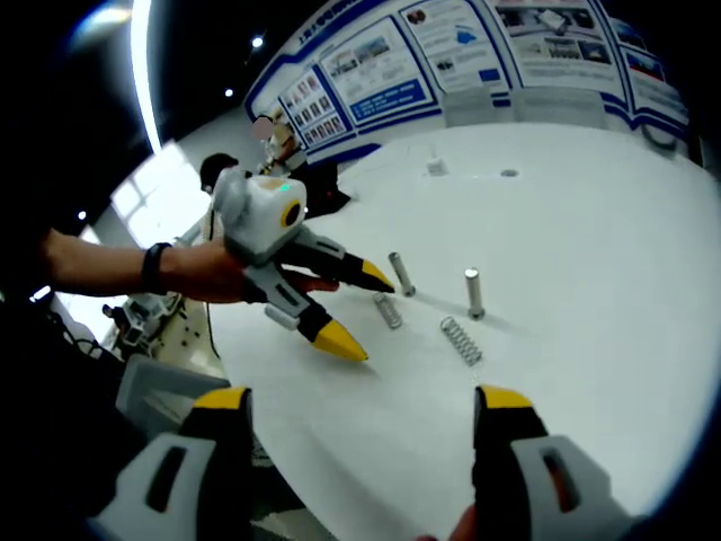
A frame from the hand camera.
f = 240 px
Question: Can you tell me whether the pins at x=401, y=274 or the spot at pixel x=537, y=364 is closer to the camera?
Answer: spot at pixel x=537, y=364

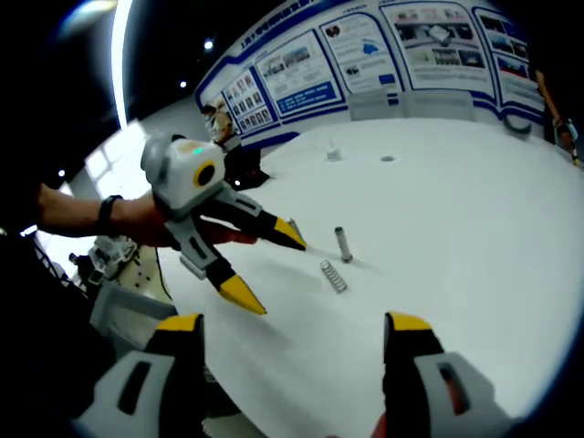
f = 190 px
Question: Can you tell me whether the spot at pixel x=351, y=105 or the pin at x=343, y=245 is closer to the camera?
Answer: pin at x=343, y=245

